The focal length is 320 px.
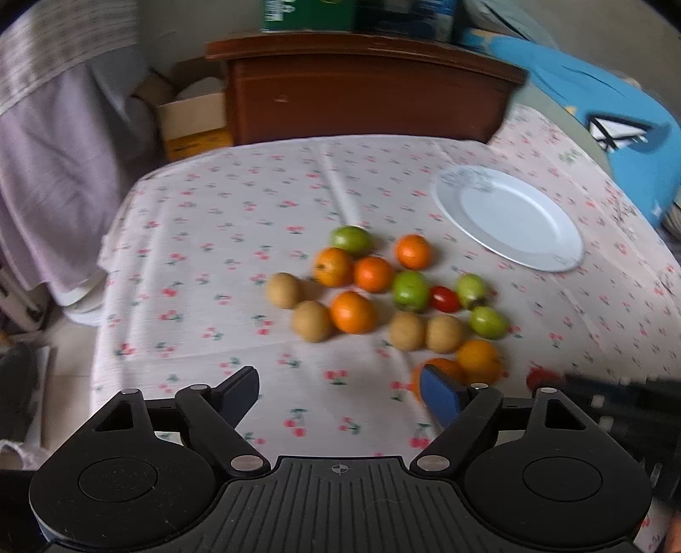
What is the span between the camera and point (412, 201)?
1.128 feet

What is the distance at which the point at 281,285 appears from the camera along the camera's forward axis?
22.6 centimetres

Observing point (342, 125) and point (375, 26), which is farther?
point (375, 26)

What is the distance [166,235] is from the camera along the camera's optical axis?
11.10 inches

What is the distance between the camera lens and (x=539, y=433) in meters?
0.064

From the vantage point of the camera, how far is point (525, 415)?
0.083m

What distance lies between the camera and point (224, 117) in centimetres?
46.7

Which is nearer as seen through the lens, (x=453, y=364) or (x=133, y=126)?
(x=453, y=364)

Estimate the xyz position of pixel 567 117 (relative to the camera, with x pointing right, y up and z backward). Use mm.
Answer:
(334, 261, -323)

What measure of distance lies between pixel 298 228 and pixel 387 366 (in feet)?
0.526

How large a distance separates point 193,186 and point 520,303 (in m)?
0.378

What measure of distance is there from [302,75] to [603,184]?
1.409ft

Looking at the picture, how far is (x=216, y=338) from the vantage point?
0.215m

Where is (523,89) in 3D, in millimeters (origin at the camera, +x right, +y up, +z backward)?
(312, 350, -392)

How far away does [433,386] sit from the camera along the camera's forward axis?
122 mm

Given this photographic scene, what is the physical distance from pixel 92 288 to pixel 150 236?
38.3cm

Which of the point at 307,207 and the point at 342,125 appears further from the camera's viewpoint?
the point at 342,125
